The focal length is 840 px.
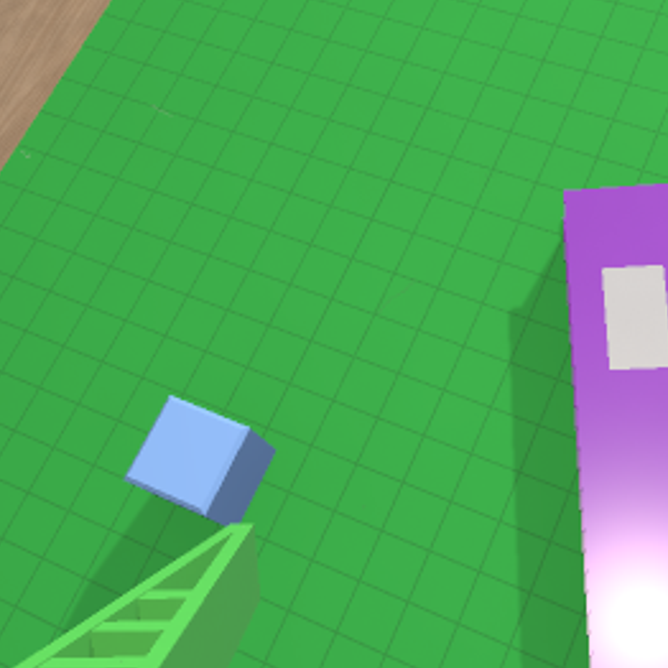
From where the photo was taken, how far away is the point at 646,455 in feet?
0.70

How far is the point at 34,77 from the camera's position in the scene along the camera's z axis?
1349 millimetres

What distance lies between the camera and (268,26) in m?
0.33

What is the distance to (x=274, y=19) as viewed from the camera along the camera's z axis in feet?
1.07

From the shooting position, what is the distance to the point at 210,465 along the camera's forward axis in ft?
0.77

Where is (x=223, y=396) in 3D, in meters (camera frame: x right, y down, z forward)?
(-0.034, 0.020, 0.271)

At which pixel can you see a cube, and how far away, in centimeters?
[202,462], 23.5 centimeters

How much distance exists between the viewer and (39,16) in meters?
1.40

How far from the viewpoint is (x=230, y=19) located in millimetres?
331

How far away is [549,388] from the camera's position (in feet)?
0.81
